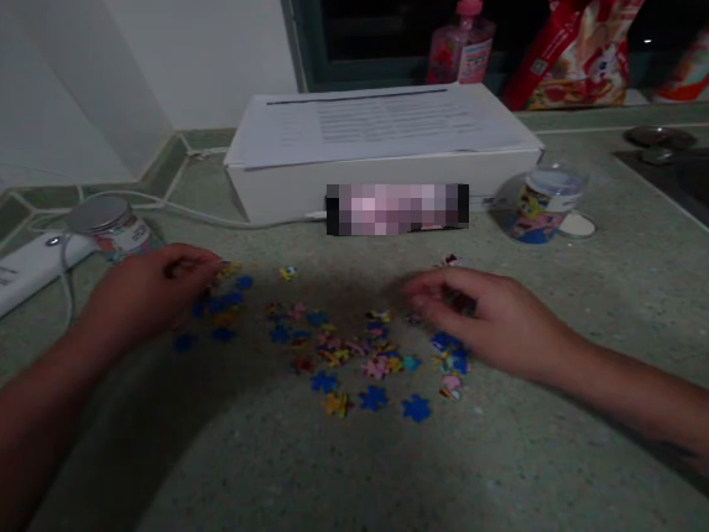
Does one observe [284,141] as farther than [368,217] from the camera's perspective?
No

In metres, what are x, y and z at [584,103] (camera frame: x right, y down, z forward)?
(0.358, -0.326, 0.537)

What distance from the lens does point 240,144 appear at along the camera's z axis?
1.339 feet

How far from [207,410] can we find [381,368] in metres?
0.147

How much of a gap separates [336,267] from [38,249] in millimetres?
346

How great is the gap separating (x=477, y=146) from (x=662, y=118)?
481mm

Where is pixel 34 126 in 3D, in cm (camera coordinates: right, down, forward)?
(-35.2, -19.8, 38.0)

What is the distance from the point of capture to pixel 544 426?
13.12 inches

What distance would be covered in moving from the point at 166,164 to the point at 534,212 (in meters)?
0.516

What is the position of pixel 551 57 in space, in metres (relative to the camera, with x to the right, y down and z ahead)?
(0.292, -0.399, 0.489)

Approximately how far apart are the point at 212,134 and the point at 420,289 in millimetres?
532

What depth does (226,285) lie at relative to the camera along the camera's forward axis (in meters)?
0.429

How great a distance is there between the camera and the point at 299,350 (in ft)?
1.241

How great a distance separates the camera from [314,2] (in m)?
0.494

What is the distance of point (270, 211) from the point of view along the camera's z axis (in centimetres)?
46.8

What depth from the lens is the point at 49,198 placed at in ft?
1.754

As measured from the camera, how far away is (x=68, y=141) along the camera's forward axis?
403 millimetres

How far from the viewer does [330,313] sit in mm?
400

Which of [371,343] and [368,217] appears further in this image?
[368,217]

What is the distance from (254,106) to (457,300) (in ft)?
1.347
